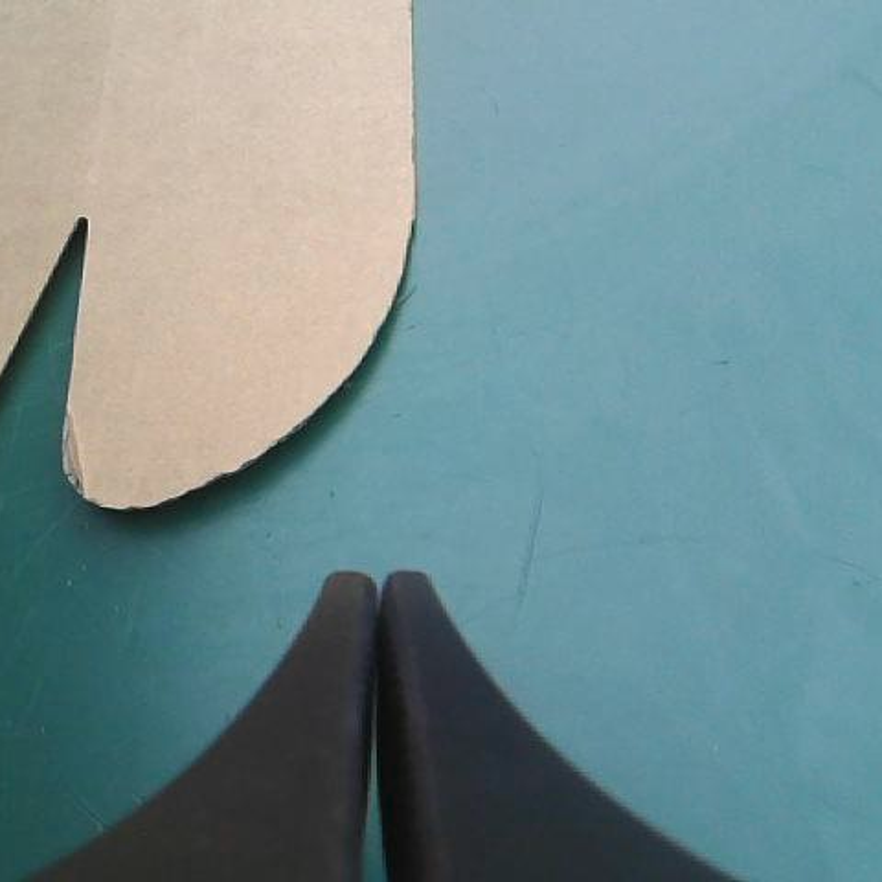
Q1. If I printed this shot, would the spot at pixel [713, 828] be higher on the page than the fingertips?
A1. No.

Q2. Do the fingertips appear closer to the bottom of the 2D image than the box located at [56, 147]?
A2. Yes.

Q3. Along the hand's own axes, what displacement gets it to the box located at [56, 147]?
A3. Left 9.9 centimetres, up 4.5 centimetres, forward 19.3 centimetres.

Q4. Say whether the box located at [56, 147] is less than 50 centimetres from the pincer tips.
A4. Yes.

